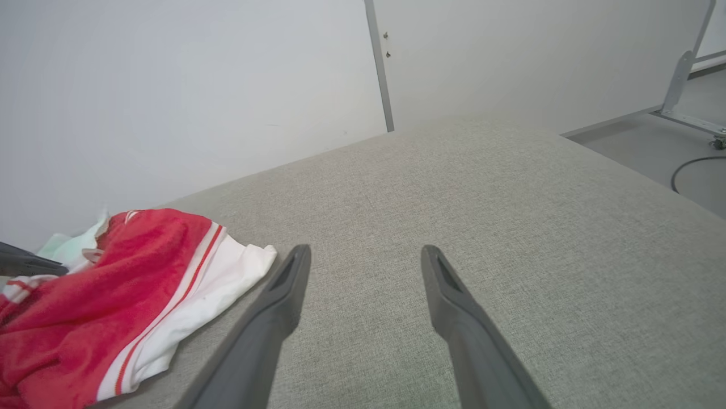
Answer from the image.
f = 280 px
Q1. Report the depth value at the garment @ (85,295). Give it in centimetres. A rough figure will do. Write numbers in words.
A1. twenty centimetres

Q2. is point (383,72) further away than 30 centimetres from cam
(yes/no)
A2. yes

Q3. camera to point (189,359) longer than camera to point (185,69)? (yes/no)
A3. no

